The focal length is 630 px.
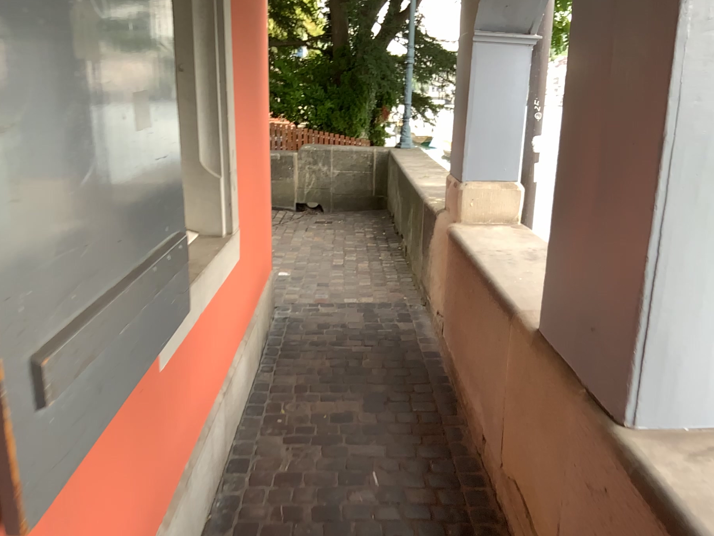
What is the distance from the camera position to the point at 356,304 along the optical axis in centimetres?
419

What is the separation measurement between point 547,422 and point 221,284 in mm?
1247

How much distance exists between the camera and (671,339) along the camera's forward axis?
4.22ft

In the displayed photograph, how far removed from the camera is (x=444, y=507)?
7.04 feet

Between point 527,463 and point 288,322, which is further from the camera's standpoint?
point 288,322

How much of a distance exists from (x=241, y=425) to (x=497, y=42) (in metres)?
2.23

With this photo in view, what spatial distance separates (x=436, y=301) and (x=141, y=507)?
2.56 m

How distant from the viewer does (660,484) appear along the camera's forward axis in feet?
3.68

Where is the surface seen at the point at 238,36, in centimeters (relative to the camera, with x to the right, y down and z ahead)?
(-49, -95, 260)

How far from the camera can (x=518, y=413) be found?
1941mm

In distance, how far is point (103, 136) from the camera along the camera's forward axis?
3.43 ft

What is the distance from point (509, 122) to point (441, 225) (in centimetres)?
73

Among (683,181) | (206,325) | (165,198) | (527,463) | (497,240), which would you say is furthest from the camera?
(497,240)

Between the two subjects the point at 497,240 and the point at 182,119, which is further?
the point at 497,240

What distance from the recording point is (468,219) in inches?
134

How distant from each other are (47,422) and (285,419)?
6.20ft

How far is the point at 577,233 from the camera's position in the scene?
1.56m

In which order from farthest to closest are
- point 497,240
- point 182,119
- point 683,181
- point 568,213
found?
1. point 497,240
2. point 182,119
3. point 568,213
4. point 683,181

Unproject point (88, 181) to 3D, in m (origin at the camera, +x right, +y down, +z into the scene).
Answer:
(-0.42, -0.14, 0.99)

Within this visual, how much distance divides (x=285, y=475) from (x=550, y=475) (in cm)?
105

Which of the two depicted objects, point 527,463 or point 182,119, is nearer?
point 527,463

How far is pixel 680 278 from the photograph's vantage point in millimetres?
1250

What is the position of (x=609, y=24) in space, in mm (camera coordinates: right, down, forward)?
(550, -528, 1374)
